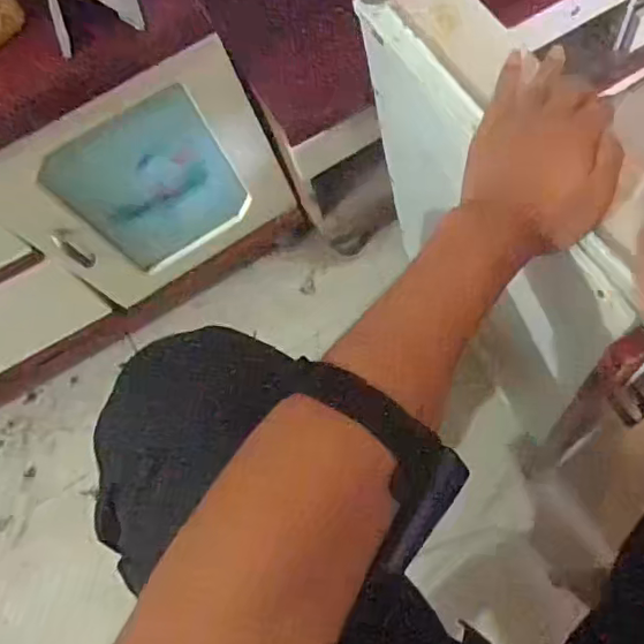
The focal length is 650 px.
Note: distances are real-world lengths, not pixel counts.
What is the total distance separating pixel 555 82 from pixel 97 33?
37.0 cm

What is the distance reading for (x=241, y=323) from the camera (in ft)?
3.13

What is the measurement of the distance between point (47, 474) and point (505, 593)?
61.3cm

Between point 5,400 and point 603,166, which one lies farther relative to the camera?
point 5,400

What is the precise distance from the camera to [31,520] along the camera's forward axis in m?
0.90

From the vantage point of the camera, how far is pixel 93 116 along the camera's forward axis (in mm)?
594

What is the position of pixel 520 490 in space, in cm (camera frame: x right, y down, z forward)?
(25.1, 21.1, 80.5)

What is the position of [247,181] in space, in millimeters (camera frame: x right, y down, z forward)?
(-88, -171, 788)

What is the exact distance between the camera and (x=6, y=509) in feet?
3.02

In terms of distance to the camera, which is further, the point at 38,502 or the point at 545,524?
the point at 38,502

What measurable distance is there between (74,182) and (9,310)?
21.6 cm

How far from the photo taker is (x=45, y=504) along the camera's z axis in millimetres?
908

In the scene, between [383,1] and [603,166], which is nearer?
[603,166]

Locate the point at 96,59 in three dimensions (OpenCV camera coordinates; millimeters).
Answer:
(-188, -222, 559)

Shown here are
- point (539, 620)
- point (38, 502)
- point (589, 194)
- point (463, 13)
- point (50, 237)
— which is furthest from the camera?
point (38, 502)

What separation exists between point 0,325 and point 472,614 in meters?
0.65

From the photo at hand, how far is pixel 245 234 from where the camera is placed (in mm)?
885

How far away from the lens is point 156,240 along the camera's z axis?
0.81 m

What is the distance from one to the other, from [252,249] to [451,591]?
509 mm

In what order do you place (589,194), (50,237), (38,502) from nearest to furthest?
(589,194) → (50,237) → (38,502)

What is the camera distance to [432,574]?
780 millimetres

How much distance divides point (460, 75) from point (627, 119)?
65.9 centimetres

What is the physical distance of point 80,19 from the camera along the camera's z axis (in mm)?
531
